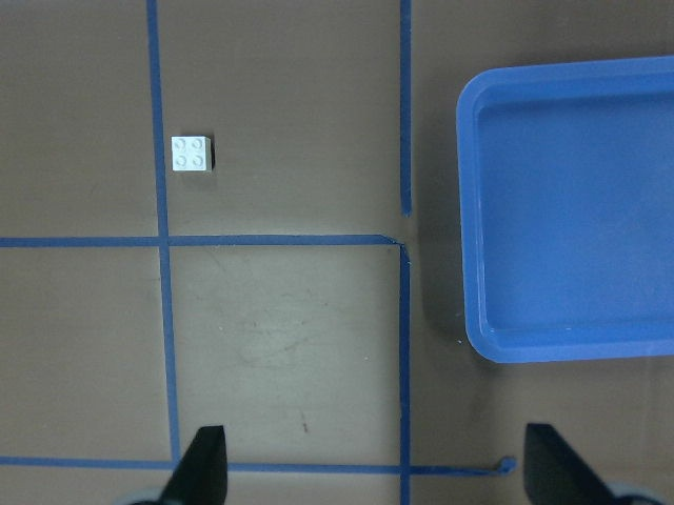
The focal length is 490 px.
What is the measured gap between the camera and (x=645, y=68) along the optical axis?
414 millimetres

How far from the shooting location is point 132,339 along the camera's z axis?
1.651 ft

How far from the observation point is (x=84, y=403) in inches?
20.24

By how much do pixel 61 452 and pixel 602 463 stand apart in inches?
22.28

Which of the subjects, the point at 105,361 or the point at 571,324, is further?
the point at 105,361

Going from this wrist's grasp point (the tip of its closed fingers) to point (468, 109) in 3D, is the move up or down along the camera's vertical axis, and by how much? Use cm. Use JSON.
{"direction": "up", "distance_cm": 18.4}

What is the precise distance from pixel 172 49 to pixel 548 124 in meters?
0.363

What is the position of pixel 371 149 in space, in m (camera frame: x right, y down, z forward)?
(0.030, -0.100, 0.468)

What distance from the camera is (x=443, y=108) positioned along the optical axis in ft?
1.509

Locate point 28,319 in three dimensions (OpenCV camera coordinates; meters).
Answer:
(-0.323, 0.067, 0.506)

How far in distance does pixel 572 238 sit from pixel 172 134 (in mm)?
399

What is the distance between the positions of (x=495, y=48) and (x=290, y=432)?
427 mm

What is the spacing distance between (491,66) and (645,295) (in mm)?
264

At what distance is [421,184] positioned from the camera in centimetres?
46.9

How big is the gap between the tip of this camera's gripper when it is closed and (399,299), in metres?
0.327

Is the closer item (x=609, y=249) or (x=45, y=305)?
(x=609, y=249)

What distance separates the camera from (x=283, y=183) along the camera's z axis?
47.7 cm

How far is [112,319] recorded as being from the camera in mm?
502

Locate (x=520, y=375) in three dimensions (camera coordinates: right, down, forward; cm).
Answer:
(18.0, 12.0, 48.7)

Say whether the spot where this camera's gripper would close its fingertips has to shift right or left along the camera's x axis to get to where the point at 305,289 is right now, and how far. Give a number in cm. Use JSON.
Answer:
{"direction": "left", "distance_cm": 4.6}

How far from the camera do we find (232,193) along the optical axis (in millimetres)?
481

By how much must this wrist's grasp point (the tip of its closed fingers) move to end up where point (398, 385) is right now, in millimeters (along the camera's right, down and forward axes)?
(47, 75, 334)

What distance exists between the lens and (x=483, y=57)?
1.484 ft

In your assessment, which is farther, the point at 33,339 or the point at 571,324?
the point at 33,339

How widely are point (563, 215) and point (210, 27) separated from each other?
14.97 inches
